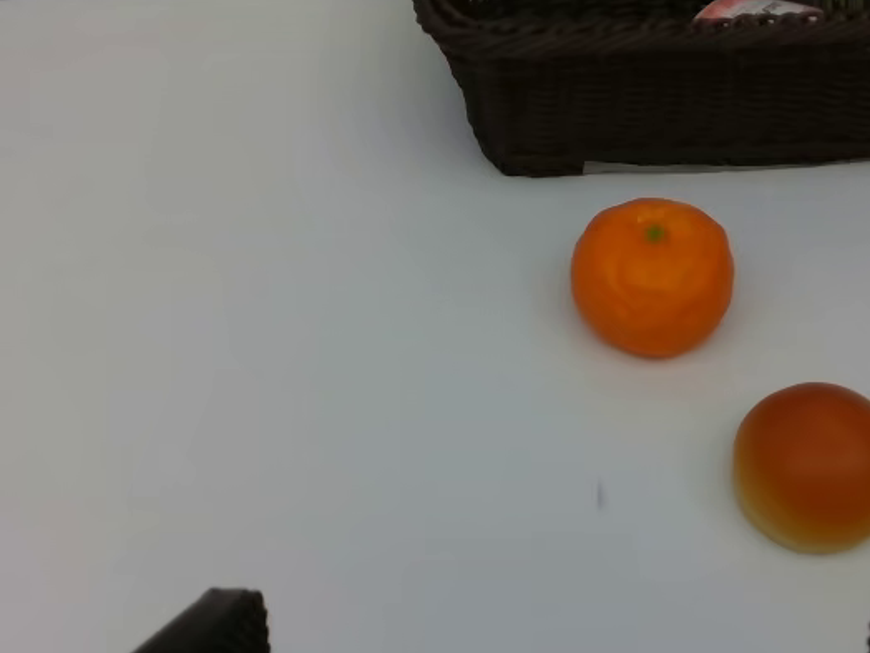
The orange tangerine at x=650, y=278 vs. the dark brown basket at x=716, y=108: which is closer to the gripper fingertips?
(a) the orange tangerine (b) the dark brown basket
(a)
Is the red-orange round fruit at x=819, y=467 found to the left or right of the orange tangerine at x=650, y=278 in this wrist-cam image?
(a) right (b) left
(a)
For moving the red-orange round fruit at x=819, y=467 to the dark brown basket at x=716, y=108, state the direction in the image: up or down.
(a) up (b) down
(a)
